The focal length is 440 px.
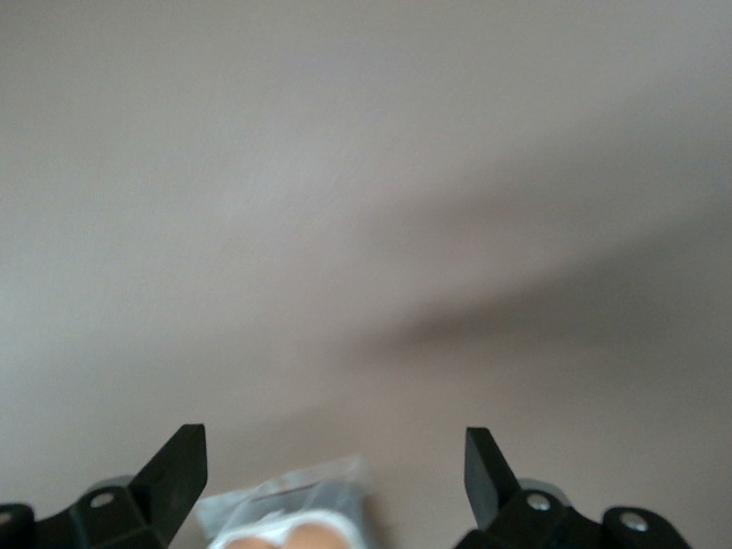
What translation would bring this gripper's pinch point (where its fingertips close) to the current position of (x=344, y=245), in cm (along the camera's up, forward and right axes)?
(7.8, 9.7, -0.3)

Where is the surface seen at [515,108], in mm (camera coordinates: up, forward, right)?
(89, 232, 77)

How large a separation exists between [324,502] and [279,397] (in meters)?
0.072

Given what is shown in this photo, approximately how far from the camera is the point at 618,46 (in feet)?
0.719

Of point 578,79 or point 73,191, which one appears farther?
point 73,191

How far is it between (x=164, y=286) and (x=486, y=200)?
8.17 inches

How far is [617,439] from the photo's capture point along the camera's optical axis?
0.259 m

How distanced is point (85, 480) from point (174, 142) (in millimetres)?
261

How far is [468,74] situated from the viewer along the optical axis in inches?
9.15

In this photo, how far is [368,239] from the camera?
0.258m

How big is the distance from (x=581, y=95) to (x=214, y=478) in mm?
332

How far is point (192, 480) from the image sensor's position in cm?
13.9

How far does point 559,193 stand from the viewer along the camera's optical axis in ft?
0.778

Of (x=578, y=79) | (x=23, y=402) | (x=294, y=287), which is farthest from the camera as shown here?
(x=23, y=402)

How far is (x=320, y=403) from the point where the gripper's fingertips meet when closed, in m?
0.124

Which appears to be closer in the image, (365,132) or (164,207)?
(365,132)

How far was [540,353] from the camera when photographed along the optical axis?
0.256 m

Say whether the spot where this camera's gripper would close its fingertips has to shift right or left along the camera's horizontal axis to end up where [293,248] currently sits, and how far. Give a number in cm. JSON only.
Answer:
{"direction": "left", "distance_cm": 3.5}

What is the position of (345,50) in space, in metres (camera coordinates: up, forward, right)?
(0.123, 0.240, -0.013)

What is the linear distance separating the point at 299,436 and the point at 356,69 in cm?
22.8

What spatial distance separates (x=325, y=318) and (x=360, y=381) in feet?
0.150

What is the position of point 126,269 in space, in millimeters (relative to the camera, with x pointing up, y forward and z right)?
(5, 287, -159)

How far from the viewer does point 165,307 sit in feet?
0.948

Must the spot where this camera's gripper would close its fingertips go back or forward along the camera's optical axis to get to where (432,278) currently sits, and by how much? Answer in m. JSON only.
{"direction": "forward", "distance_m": 0.093}

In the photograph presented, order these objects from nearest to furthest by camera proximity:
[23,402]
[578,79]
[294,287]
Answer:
[578,79], [294,287], [23,402]

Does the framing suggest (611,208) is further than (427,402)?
No

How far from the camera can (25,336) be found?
0.311 meters
